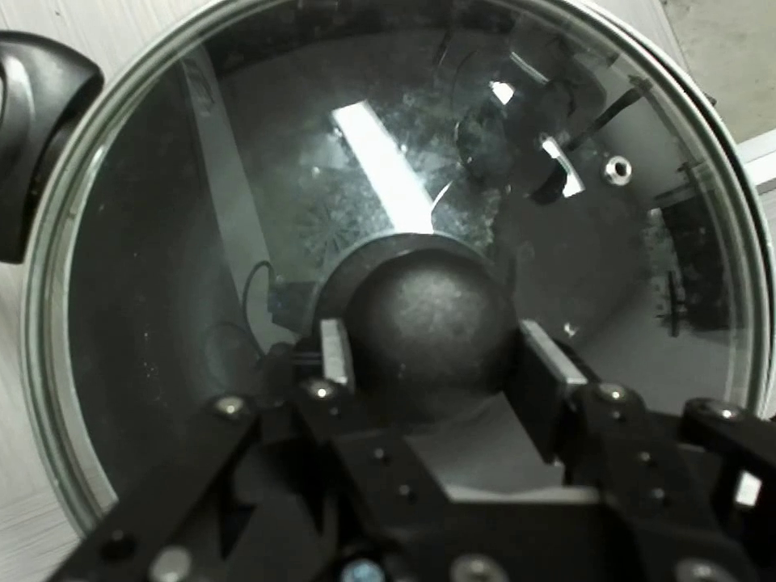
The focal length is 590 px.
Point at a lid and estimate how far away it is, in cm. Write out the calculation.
Pixel: (395, 187)
Endpoints: (31, 275), (755, 215)
Span in pixels = sqrt((755 - 31)**2 + (275 - 215)**2) = 726 px
Real span ~ 24.8 cm
Distance from the camera = focal length * real span / span in pixels = 590 * 24.8 / 726 = 20.2 cm
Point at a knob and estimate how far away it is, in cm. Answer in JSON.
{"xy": [432, 300], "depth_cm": 15.3}
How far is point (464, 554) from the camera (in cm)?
7.5
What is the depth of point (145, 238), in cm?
20.8
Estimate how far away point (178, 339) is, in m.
0.211
